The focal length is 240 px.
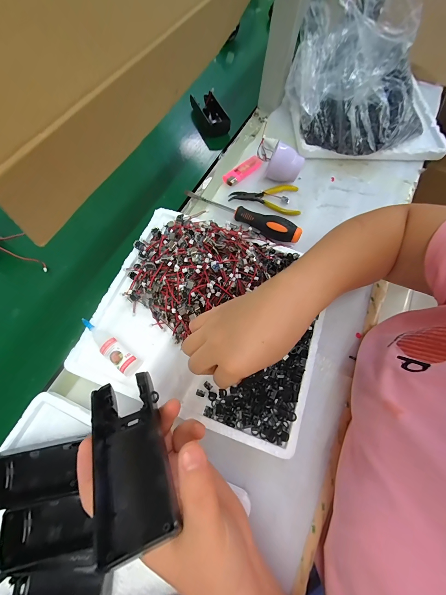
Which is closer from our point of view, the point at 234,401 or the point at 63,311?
the point at 234,401

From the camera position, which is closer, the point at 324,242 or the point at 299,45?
the point at 324,242

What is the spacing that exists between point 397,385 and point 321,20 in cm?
50.0

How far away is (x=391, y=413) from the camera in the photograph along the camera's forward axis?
0.649ft

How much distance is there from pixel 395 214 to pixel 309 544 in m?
0.369

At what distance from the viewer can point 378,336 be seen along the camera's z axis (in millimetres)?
277

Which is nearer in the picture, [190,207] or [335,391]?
[335,391]

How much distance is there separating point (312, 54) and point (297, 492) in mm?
600

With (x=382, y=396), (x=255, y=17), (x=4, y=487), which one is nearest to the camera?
(x=382, y=396)

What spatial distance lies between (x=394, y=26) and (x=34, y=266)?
878mm

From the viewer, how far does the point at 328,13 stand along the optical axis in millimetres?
347

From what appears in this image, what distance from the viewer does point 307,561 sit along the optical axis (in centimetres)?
24.2

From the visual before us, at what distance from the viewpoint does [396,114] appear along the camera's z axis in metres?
0.418

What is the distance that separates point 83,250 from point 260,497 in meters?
0.767

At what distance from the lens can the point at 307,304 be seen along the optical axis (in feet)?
0.715

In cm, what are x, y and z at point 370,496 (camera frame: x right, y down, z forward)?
(11.4, 15.4, 18.9)

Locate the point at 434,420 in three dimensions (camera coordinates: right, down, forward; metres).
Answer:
(0.153, 0.089, 0.177)

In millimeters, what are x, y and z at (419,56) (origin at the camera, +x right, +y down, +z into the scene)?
(378, -465, 470)

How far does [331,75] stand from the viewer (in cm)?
40.8

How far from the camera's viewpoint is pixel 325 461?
27.7 cm

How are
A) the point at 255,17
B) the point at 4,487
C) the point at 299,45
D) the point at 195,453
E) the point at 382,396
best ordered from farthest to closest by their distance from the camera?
the point at 255,17 → the point at 299,45 → the point at 4,487 → the point at 382,396 → the point at 195,453

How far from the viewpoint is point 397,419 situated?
192 millimetres

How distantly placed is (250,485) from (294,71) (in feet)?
1.992
